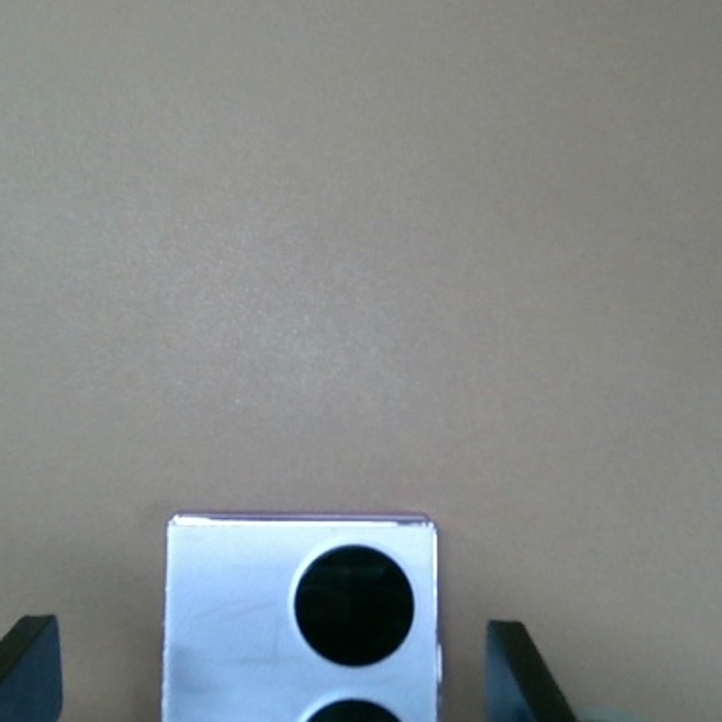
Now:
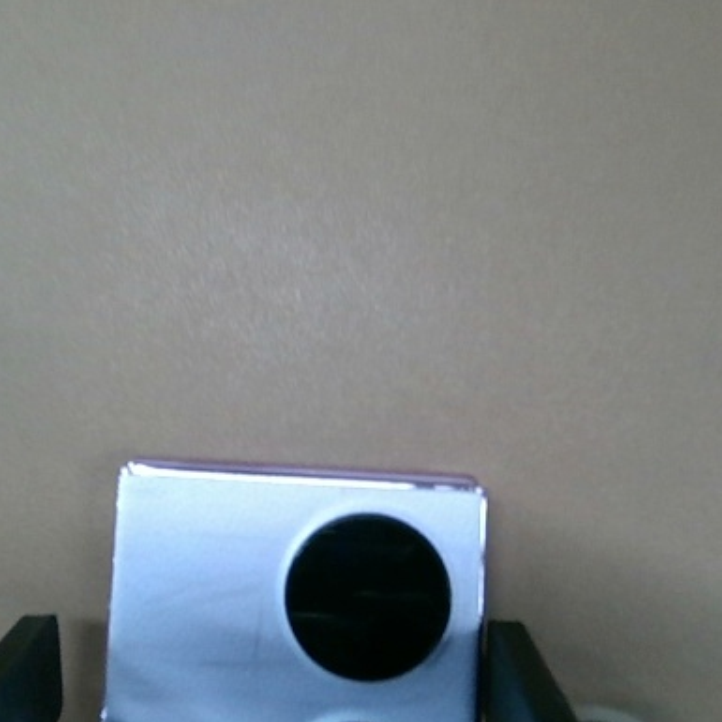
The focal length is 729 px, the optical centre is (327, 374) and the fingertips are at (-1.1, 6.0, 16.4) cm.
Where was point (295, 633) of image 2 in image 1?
[303, 635]
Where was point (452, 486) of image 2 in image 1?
[412, 522]
